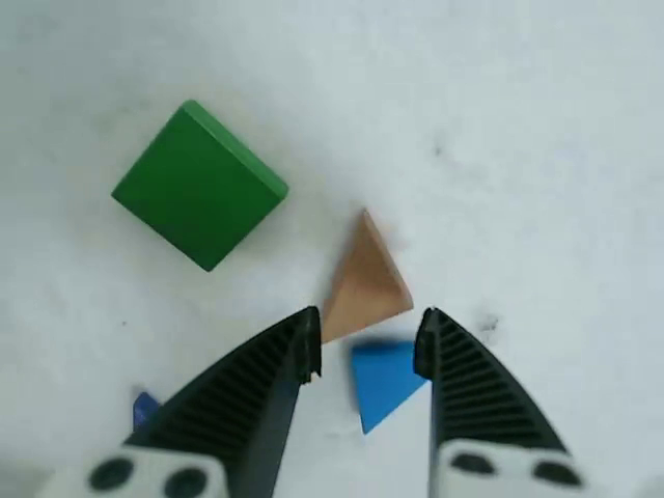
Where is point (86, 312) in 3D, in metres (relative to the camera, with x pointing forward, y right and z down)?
(0.161, -0.081, 0.024)

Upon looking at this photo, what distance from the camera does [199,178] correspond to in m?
0.125

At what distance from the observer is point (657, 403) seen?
165 mm

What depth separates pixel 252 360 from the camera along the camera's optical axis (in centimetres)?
10.4

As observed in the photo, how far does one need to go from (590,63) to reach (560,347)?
8.9cm

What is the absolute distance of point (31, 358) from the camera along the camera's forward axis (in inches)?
6.79

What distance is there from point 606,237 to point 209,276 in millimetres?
120

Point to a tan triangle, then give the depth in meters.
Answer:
(365, 281), 0.145 meters

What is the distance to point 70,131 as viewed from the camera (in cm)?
13.1

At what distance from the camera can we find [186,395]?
0.306ft

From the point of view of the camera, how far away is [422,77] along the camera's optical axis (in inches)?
4.70

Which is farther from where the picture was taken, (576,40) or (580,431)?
(580,431)

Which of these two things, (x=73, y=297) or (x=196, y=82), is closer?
(x=196, y=82)

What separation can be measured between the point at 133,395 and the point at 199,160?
0.346ft

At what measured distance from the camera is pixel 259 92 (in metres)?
0.124

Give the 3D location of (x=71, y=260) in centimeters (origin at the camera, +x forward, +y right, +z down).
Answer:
(15.2, -8.2, 0.6)

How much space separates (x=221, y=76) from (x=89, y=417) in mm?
145

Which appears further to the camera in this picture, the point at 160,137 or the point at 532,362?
the point at 532,362
